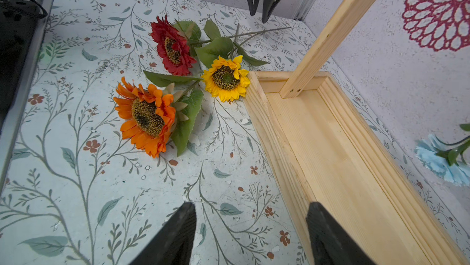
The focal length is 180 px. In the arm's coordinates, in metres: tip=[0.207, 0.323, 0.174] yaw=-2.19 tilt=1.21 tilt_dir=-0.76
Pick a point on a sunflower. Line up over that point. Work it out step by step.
Sunflower: pixel (227, 81)
Spot straight below the gripper: (202, 249)
Gap right in the image ≈ -0.004 m
Gap up in the image ≈ 0.234 m
Image right, in the arm's axes = (cos(yaw), sin(yaw)) = (cos(-2.19), sin(-2.19)) = (-0.580, -0.814)
Image up, in the arm's axes = (-sin(yaw), cos(yaw)) = (0.814, -0.580)
Move = gap right × image right + gap up × image up = -0.004 × (-0.580, -0.814) + 0.234 × (0.814, -0.580) = (0.193, -0.132) m
Goal = tip + move = (0.207, 0.323) + (0.193, -0.132) = (0.400, 0.191) m
Length of the move = √(0.193² + (-0.132)²) = 0.234 m
Lined up already (within 0.02 m)? 0.234 ≥ 0.02, so no
